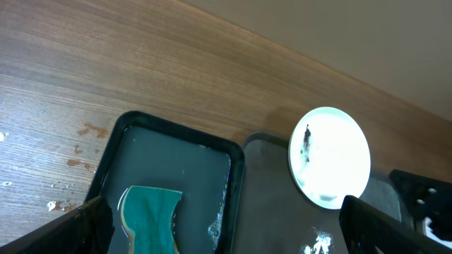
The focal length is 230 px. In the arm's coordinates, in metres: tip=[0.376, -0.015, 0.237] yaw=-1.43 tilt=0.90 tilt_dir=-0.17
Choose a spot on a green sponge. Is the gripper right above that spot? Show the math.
Green sponge: pixel (150, 202)
Where the gripper would land: (161, 215)
Gap right in the picture ~ -0.015 m
Gap up in the picture ~ 0.015 m
Picture right, in the arm's axes = (cos(yaw), sin(yaw)) = (cos(-1.43), sin(-1.43)) = (0.140, -0.990)
Picture up, in the arm's axes = (-sin(yaw), cos(yaw)) = (0.990, 0.140)
Move = gap right * picture right + gap up * picture up = -0.015 * (0.140, -0.990) + 0.015 * (0.990, 0.140) = (0.013, 0.017) m
Target = tip + move = (0.376, -0.015) + (0.013, 0.017) = (0.389, 0.002) m
Length of the move = sqrt(0.013**2 + 0.017**2) = 0.021 m
Lined up (within 0.02 m)? 0.021 >= 0.02, so no
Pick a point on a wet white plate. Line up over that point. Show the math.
Wet white plate: pixel (328, 159)
Where the gripper would land: (161, 215)
Gap right in the picture ~ 0.304 m
Gap up in the picture ~ 0.106 m
Picture right, in the arm's axes = (cos(yaw), sin(yaw)) = (cos(-1.43), sin(-1.43)) = (0.140, -0.990)
Picture up, in the arm's axes = (-sin(yaw), cos(yaw)) = (0.990, 0.140)
Move = gap right * picture right + gap up * picture up = 0.304 * (0.140, -0.990) + 0.106 * (0.990, 0.140) = (0.147, -0.286) m
Target = tip + move = (0.376, -0.015) + (0.147, -0.286) = (0.523, -0.301) m
Length of the move = sqrt(0.147**2 + (-0.286)**2) = 0.322 m
Already lined up (within 0.02 m)? 0.322 >= 0.02, so no
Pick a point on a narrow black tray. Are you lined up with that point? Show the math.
Narrow black tray: pixel (162, 154)
Where the gripper would land: (161, 215)
Gap right in the picture ~ -0.004 m
Gap up in the picture ~ 0.085 m
Picture right, in the arm's axes = (cos(yaw), sin(yaw)) = (cos(-1.43), sin(-1.43)) = (0.140, -0.990)
Picture up, in the arm's axes = (-sin(yaw), cos(yaw)) = (0.990, 0.140)
Move = gap right * picture right + gap up * picture up = -0.004 * (0.140, -0.990) + 0.085 * (0.990, 0.140) = (0.084, 0.016) m
Target = tip + move = (0.376, -0.015) + (0.084, 0.016) = (0.460, 0.001) m
Length of the move = sqrt(0.084**2 + 0.016**2) = 0.086 m
Lined up (within 0.02 m)? 0.086 >= 0.02, so no
